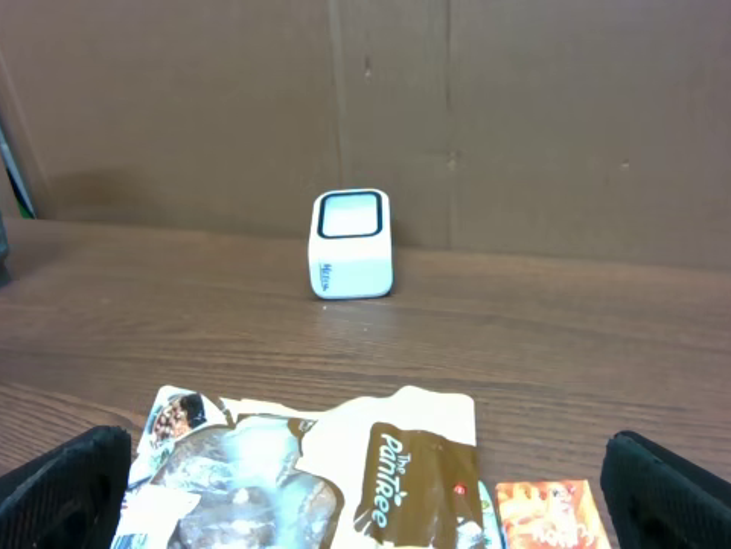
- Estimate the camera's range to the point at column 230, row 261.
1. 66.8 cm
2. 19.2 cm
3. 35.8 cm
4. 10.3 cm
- 1
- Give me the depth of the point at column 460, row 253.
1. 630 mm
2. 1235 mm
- 1
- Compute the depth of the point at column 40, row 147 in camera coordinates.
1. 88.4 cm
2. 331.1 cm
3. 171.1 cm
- 1
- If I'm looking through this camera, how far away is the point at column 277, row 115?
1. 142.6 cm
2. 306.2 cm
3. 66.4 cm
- 3
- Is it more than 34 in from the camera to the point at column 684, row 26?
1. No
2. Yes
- 1
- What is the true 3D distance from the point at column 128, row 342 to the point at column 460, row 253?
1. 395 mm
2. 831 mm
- 1
